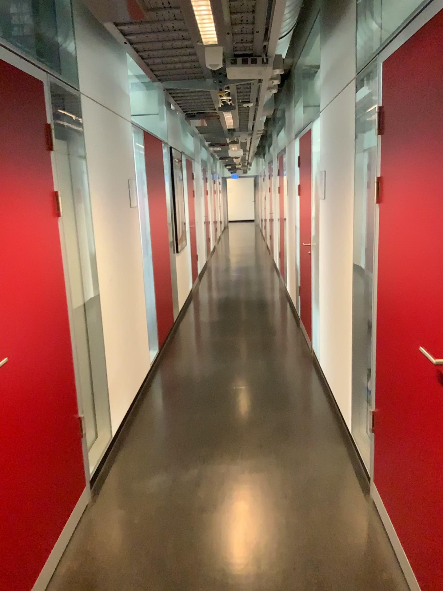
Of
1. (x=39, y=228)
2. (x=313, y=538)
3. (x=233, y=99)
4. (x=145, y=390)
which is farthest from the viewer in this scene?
(x=233, y=99)

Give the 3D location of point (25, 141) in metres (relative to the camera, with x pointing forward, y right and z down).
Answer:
(1.99, -0.78, -0.60)

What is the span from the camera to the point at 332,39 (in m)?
2.92

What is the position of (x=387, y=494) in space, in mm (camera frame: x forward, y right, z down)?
(2156, 729, 895)

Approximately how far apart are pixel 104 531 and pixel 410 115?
2268 mm

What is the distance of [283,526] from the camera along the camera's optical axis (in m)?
2.37

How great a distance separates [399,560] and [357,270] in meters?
1.45

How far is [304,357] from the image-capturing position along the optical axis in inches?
184

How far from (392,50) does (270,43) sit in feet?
2.96

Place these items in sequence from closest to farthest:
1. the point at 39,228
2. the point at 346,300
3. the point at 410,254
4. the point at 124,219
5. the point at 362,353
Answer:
the point at 410,254, the point at 39,228, the point at 362,353, the point at 346,300, the point at 124,219

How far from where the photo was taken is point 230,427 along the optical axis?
3393 millimetres

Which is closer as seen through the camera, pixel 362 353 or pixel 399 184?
pixel 399 184

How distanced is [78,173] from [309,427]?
2185 millimetres

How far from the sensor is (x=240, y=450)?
308 cm

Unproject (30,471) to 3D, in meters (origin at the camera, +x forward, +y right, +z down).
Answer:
(1.95, -0.75, 0.72)

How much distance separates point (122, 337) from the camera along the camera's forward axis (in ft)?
11.6

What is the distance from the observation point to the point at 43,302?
2133mm

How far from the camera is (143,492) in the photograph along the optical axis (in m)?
2.68

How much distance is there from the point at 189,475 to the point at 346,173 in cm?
204

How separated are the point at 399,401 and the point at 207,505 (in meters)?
1.17

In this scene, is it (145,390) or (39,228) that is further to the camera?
(145,390)

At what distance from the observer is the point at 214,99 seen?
431 cm

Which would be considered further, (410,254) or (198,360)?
(198,360)
